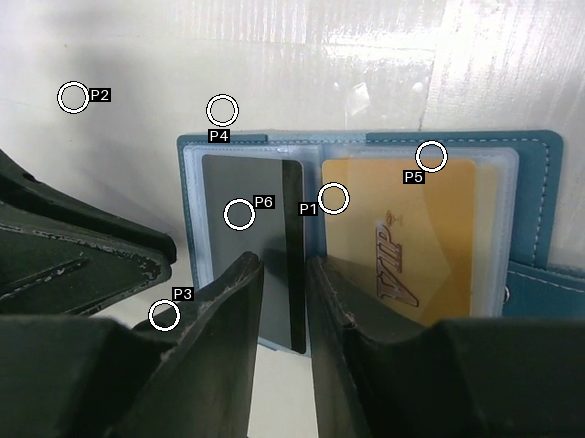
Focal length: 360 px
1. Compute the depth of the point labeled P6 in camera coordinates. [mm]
The point labeled P6 sits about 156 millimeters away.
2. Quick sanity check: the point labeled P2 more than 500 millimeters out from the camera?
nope
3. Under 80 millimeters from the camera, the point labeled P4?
nope
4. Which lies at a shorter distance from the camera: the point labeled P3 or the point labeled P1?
I'd say the point labeled P3.
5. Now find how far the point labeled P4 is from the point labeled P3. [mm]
Looks like 108 millimeters.
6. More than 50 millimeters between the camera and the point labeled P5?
yep
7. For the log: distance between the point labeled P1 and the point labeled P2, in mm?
Roughly 185 millimeters.
